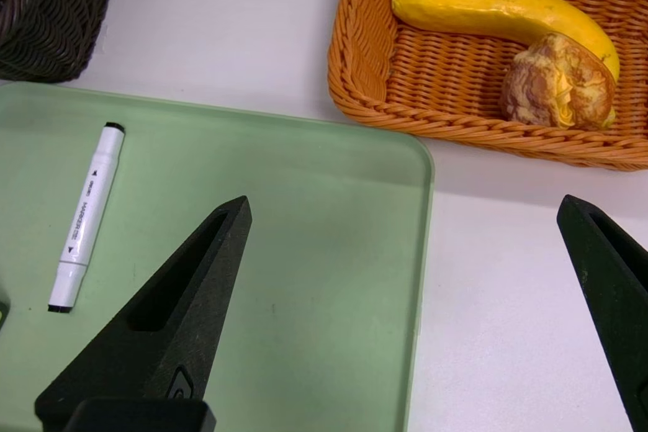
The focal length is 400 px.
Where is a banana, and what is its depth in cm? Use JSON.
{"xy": [507, 18], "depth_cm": 32.2}
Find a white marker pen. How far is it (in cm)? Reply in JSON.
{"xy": [88, 214], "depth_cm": 30.7}
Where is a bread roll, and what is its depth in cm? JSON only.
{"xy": [554, 84], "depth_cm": 27.0}
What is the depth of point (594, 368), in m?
0.301
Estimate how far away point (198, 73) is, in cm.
35.9
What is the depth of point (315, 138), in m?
0.344
